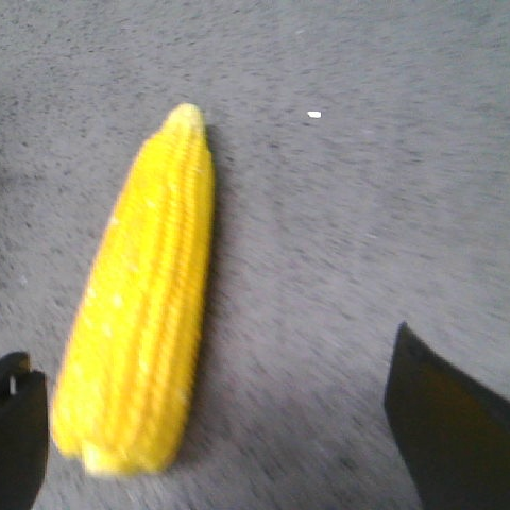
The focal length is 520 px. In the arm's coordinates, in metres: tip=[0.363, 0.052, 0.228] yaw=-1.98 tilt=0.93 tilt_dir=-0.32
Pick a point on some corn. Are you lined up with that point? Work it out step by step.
Corn: at (122, 397)
Spot straight below the gripper: (252, 474)
Gap right in the picture: about -0.042 m
Gap up in the picture: about 0.020 m
Picture right, in the arm's axes = (cos(yaw), sin(yaw)) = (cos(-1.98), sin(-1.98)) = (-0.398, -0.917)
Picture up, in the arm's axes = (-sin(yaw), cos(yaw)) = (0.917, -0.398)
Move = gap right * picture right + gap up * picture up = -0.042 * (-0.398, -0.917) + 0.020 * (0.917, -0.398) = (0.035, 0.031) m
New position = tip + move = (0.363, 0.052) + (0.035, 0.031) = (0.398, 0.083) m
Distance to move = sqrt(0.035^2 + 0.031^2) = 0.047 m
Lined up (within 0.02 m)? 0.047 >= 0.02, so no
